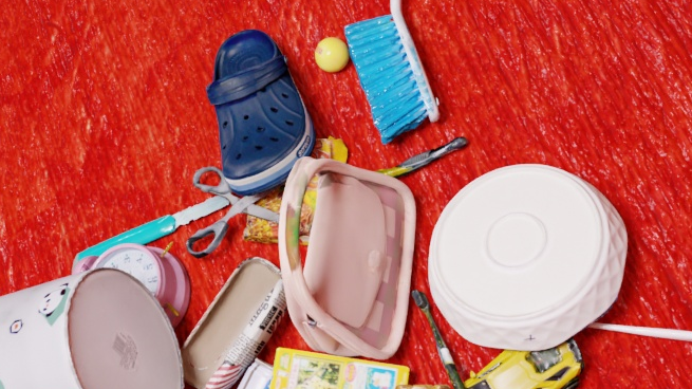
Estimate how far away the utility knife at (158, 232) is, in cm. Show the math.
Opposite edges: (72, 264), (227, 199)
Actual span across the view ~ 20.3 cm
Span in the image = sqrt((227 - 72)**2 + (264 - 199)**2) = 168 px
Focal length ~ 970 px
Distance from the camera = focal length * actual span / span in the image = 970 * 20.3 / 168 = 117.2 cm
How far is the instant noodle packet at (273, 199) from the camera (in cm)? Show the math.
Opposite edges: (323, 138), (269, 243)
Actual span across the view ~ 13.5 cm
Span in the image = sqrt((323 - 269)**2 + (243 - 138)**2) = 118 px
Distance from the camera = focal length * actual span / span in the image = 970 * 13.5 / 118 = 111.0 cm
